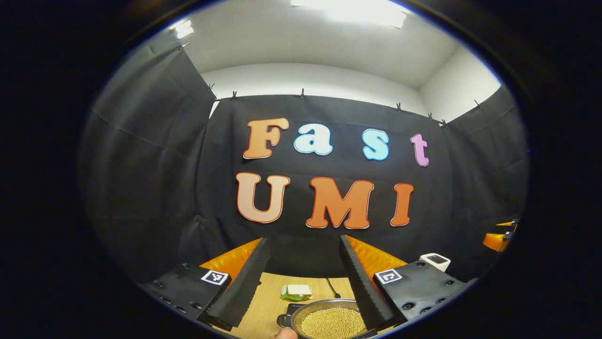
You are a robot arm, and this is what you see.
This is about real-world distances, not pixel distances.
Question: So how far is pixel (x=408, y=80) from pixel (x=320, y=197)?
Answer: 289.2 centimetres

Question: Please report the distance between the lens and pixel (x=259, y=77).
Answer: 205.9 centimetres

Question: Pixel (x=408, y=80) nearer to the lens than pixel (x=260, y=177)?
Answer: No

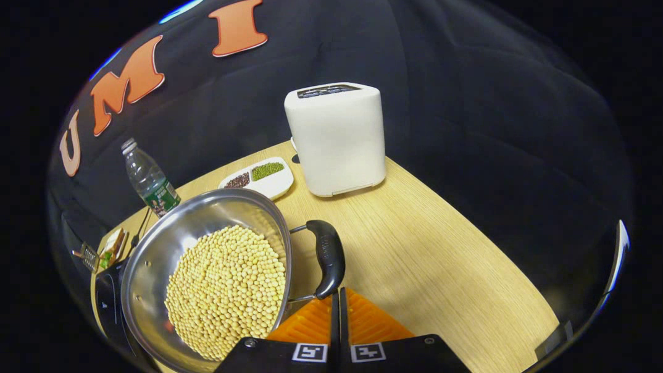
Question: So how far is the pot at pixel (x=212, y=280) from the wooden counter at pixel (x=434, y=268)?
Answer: 24.9 centimetres

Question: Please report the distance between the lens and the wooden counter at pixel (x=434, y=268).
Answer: 15.5 centimetres

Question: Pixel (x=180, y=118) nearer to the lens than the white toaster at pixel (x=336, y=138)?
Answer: No

